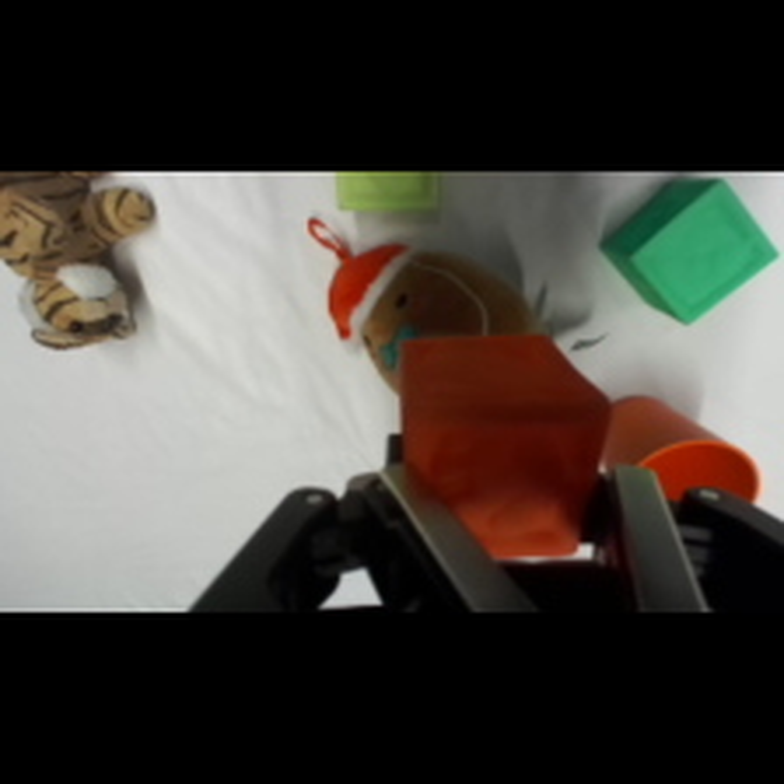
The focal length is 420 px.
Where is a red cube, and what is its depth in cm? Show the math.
Position in the image: (498, 439)
Edges: (404, 448), (600, 448)
Size in pixels = 600 − 404 = 196 px
Physical size ≈ 5.2 cm
Distance from the camera = focal length × physical size / size in pixels = 420 × 5.2 / 196 = 11.1 cm
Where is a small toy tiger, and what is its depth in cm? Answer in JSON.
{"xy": [68, 253], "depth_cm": 27.1}
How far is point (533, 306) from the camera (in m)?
0.30
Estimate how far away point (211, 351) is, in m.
0.33
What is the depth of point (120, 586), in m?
0.45
